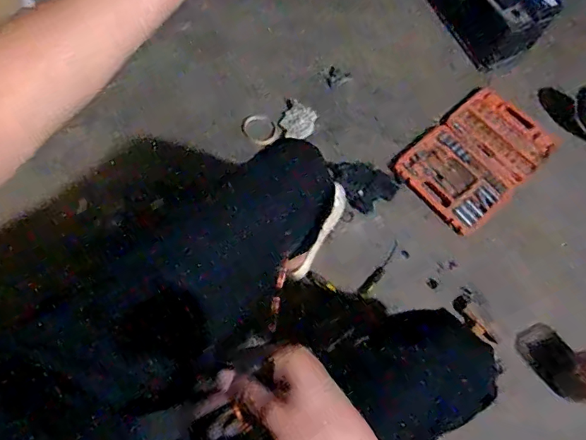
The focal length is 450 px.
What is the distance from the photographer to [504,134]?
3.829 ft

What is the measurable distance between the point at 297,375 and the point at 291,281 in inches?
27.38

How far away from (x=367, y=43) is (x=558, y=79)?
524mm

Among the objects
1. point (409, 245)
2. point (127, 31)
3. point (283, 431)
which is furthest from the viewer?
point (409, 245)

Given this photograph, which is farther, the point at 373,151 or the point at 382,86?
the point at 382,86

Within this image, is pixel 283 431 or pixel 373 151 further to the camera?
pixel 373 151

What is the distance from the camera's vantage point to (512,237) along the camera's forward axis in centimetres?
120.8

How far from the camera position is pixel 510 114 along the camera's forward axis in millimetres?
1195

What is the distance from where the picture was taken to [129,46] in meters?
0.37

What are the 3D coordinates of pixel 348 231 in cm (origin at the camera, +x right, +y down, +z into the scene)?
(13.1, 2.7, 106.3)

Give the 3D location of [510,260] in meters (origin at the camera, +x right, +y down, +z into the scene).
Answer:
(0.566, 0.104, 1.178)

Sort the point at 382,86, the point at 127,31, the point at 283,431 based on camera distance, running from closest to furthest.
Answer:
the point at 283,431, the point at 127,31, the point at 382,86

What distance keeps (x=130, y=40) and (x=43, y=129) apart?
0.10 metres

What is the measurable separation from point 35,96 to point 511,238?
1.17 meters

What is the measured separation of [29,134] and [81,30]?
88 mm

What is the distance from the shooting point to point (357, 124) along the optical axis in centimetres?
114.6

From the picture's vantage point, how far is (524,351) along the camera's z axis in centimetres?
100.6

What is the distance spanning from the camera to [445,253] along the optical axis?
1063 millimetres

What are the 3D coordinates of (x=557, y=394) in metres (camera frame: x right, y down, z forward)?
(0.529, 0.349, 0.908)

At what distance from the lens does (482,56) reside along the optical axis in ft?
4.12

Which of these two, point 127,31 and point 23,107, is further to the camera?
point 127,31

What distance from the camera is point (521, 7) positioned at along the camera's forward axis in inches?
45.15

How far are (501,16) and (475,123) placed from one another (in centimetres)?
29.3
